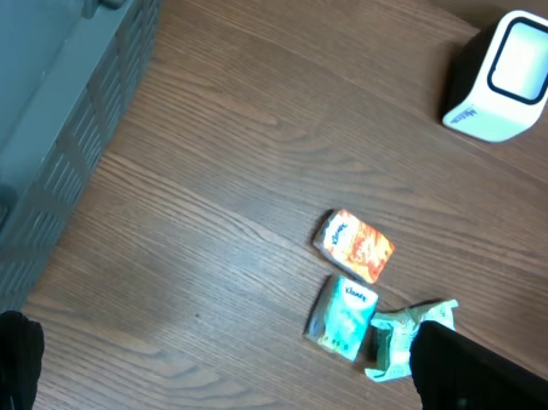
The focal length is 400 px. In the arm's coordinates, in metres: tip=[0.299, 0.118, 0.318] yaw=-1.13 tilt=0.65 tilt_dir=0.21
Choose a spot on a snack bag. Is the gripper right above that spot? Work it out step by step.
Snack bag: pixel (356, 246)
Where the gripper would land: (167, 284)
Offset right in the image: about 0.197 m
Offset up in the image: about 0.042 m
Image right, in the arm's axes = (cos(yaw), sin(yaw)) = (cos(-1.13), sin(-1.13)) = (0.427, -0.904)
Image up, in the arm's axes = (-sin(yaw), cos(yaw)) = (0.904, 0.427)
Move = offset right * image right + offset up * image up = 0.197 * (0.427, -0.904) + 0.042 * (0.904, 0.427) = (0.122, -0.160) m
Goal = tip + move = (0.299, 0.118) + (0.122, -0.160) = (0.421, -0.042) m
Length of the move = sqrt(0.122^2 + (-0.160)^2) = 0.201 m
Lined up (within 0.02 m)? 0.201 >= 0.02, so no
